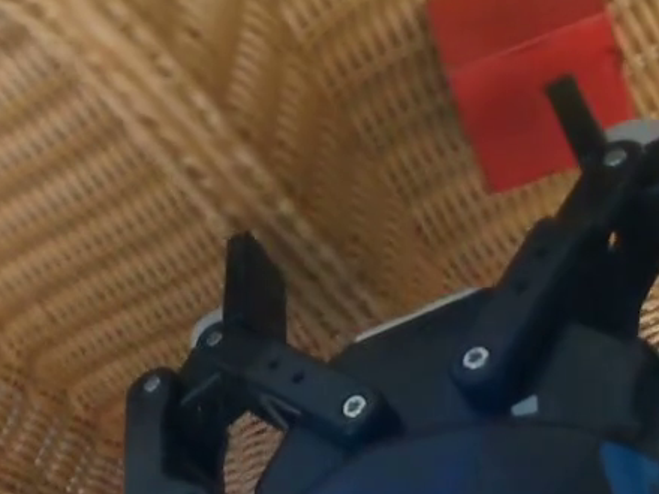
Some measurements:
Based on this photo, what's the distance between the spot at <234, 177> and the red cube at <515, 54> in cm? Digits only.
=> 9.5
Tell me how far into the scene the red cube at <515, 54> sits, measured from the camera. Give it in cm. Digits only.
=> 27.3
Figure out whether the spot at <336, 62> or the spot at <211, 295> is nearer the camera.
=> spot at <336, 62>
